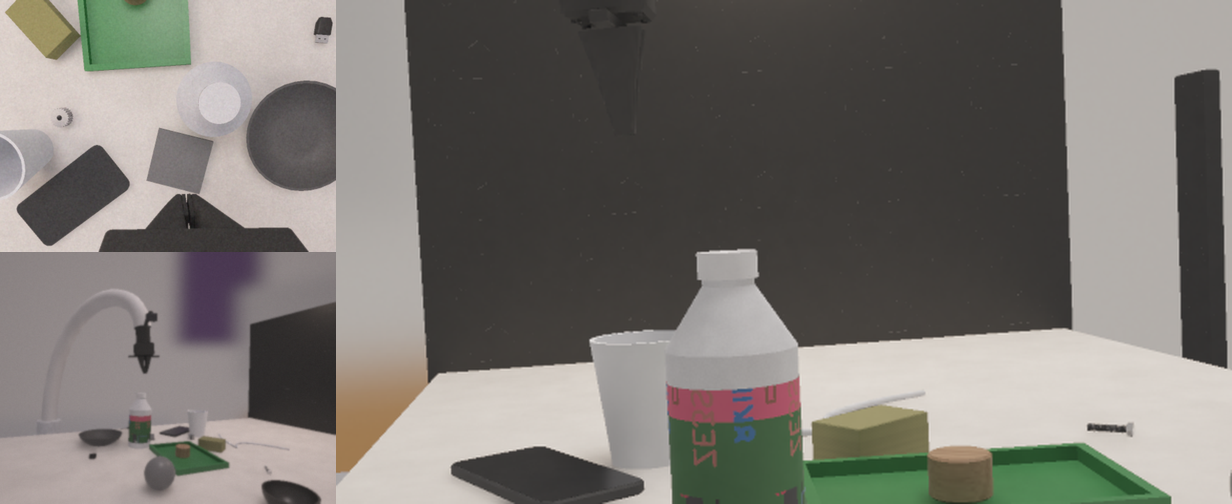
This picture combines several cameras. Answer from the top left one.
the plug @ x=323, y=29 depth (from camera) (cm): 33.5
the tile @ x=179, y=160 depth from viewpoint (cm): 37.2
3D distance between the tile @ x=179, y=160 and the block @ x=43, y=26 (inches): 9.0
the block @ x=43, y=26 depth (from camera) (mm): 336
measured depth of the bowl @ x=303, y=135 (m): 0.359
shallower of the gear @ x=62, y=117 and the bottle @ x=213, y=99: bottle
